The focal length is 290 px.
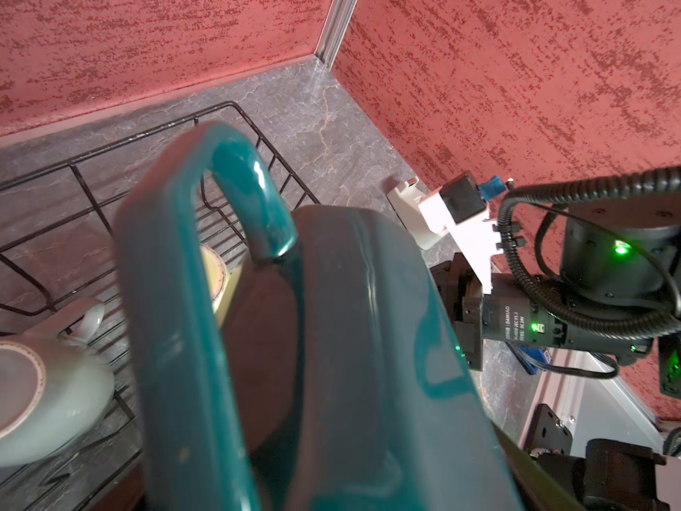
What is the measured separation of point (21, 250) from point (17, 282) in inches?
1.31

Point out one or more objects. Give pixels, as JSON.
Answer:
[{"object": "pale green mug", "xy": [215, 276]}]

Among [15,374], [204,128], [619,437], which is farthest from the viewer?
[619,437]

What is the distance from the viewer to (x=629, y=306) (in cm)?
19.8

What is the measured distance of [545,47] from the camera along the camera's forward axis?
430 mm

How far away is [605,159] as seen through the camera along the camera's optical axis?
45.3 cm

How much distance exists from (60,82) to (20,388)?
0.345 m

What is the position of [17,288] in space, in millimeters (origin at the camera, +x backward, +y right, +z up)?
(-268, -315, -30)

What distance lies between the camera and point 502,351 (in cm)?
50.5

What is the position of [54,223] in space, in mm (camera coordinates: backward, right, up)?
(-297, -309, 32)

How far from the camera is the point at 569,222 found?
0.631 ft

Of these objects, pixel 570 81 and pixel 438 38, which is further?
pixel 438 38

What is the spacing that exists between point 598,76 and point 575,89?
0.026 metres

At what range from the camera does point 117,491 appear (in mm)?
59

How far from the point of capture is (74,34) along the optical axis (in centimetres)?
30.2

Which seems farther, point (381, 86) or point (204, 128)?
point (381, 86)

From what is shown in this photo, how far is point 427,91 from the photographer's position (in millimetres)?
566

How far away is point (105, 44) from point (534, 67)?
59.2 centimetres
